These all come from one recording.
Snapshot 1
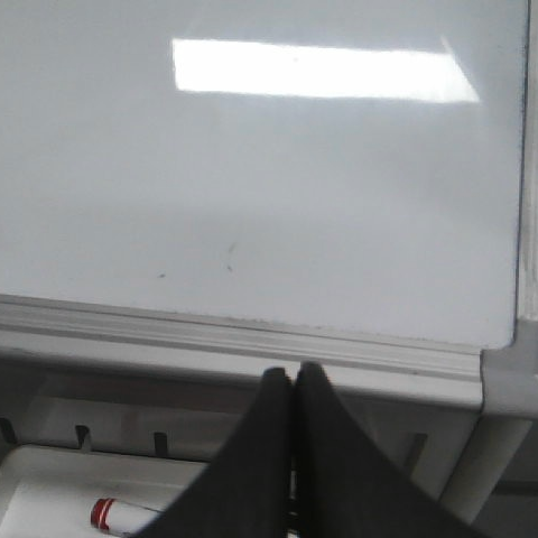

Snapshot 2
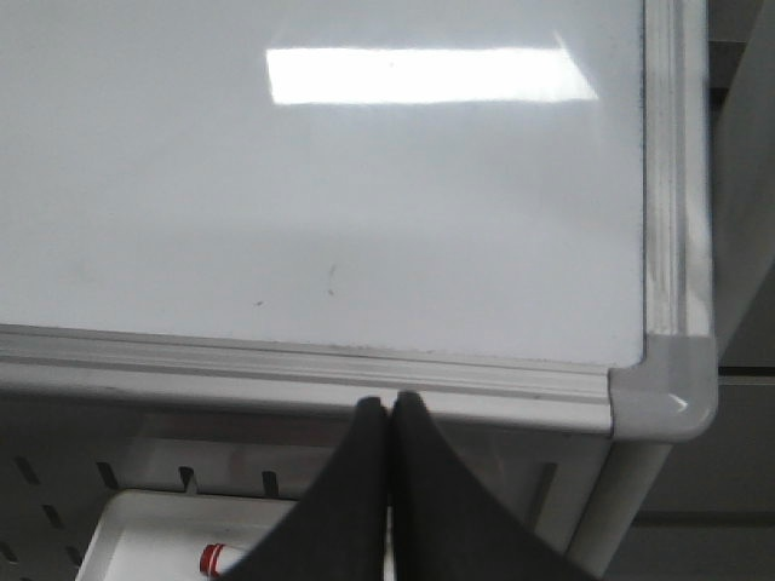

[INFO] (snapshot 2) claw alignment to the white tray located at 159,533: left 11.6 centimeters, down 15.5 centimeters
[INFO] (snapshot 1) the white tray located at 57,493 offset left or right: left 12.5 centimeters
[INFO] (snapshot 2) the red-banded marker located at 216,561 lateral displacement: left 8.3 centimeters
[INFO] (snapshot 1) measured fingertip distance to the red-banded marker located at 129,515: 21.5 centimeters
